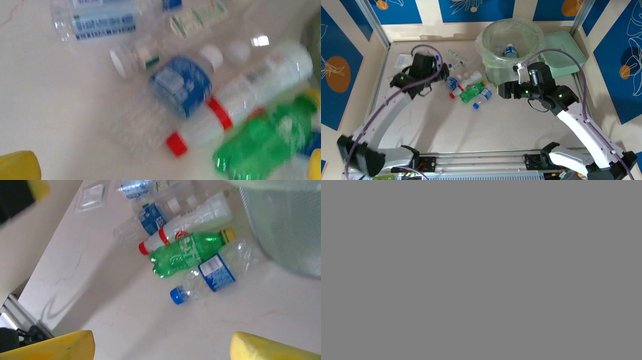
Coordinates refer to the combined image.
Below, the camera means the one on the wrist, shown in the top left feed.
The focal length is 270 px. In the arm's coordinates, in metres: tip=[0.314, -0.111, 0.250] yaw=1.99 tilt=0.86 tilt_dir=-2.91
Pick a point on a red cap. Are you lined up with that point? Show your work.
Red cap: pixel (177, 144)
Where the gripper would land if it went straight down: (132, 172)
Offset right in the picture ≈ 0.047 m
Offset up in the picture ≈ 0.027 m
Picture right, in the arm's axes = (cos(yaw), sin(yaw)) = (cos(1.99), sin(1.99)) = (-0.407, 0.913)
Picture up, in the arm's axes = (-sin(yaw), cos(yaw)) = (-0.913, -0.407)
Move = offset right × picture right + offset up × picture up = 0.047 × (-0.407, 0.913) + 0.027 × (-0.913, -0.407) = (-0.044, 0.032) m
Goal = tip + move = (0.314, -0.111) + (-0.044, 0.032) = (0.270, -0.079) m
Distance to move = √((-0.044)² + 0.032²) = 0.054 m
Lined up (within 0.02 m)? 0.054 ≥ 0.02, so no
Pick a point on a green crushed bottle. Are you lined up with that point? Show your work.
Green crushed bottle: pixel (264, 147)
Where the gripper would land if it went straight down: (132, 172)
Offset right in the picture ≈ 0.137 m
Offset up in the picture ≈ 0.022 m
Picture right, in the arm's axes = (cos(yaw), sin(yaw)) = (cos(1.99), sin(1.99)) = (-0.407, 0.913)
Picture up, in the arm's axes = (-sin(yaw), cos(yaw)) = (-0.913, -0.407)
Move = offset right × picture right + offset up × picture up = 0.137 × (-0.407, 0.913) + 0.022 × (-0.913, -0.407) = (-0.076, 0.116) m
Goal = tip + move = (0.314, -0.111) + (-0.076, 0.116) = (0.238, 0.005) m
Distance to move = √((-0.076)² + 0.116²) = 0.139 m
Lined up (within 0.02 m)? 0.139 ≥ 0.02, so no
